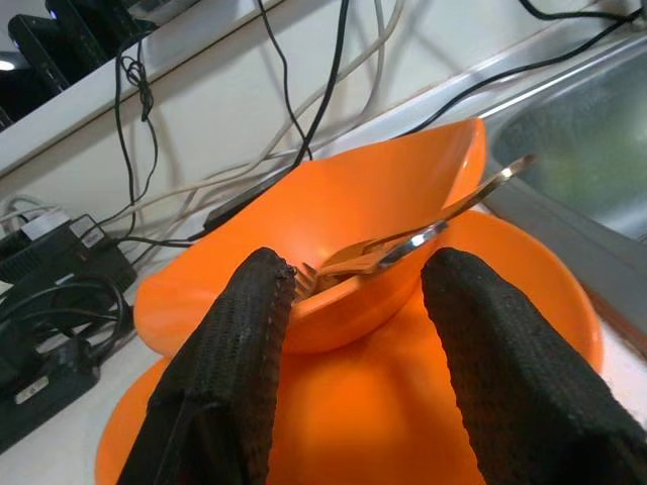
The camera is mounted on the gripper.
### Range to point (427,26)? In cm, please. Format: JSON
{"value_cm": 46.6}

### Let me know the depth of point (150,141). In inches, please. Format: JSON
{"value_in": 20.7}

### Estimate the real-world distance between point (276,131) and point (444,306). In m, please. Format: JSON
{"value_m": 0.454}

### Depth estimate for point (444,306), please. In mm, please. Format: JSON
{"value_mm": 92}

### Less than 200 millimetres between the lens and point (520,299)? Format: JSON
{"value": true}

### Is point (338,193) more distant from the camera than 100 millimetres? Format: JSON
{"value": true}

